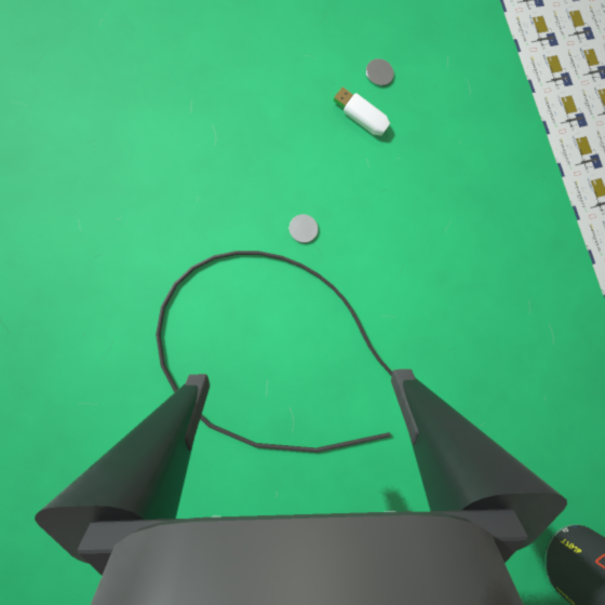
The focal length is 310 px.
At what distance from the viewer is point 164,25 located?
240 mm

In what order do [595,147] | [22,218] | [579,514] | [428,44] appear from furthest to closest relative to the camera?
1. [595,147]
2. [428,44]
3. [579,514]
4. [22,218]

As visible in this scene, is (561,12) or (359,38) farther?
(561,12)

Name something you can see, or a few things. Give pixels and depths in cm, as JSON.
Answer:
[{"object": "coin", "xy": [303, 228], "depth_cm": 23.4}, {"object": "plug", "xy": [362, 111], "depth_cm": 24.2}]

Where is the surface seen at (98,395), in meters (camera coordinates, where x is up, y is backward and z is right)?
(-0.064, -0.208, -0.139)

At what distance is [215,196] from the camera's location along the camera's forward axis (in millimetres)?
231

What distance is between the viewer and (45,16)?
0.23m

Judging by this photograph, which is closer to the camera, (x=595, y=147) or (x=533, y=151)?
(x=533, y=151)

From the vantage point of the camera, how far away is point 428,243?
24.6 cm

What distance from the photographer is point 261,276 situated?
229mm

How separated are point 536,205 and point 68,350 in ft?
1.25

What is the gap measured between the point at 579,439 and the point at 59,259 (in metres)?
0.42

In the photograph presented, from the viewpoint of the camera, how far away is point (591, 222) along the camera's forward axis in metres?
1.03

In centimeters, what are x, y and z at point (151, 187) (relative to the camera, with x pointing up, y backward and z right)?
(8.5, -22.6, -11.1)

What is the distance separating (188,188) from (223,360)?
13.0 centimetres

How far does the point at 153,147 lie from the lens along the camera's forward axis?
0.752 ft

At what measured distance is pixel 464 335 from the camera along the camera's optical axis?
0.793 feet

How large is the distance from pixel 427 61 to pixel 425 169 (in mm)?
98
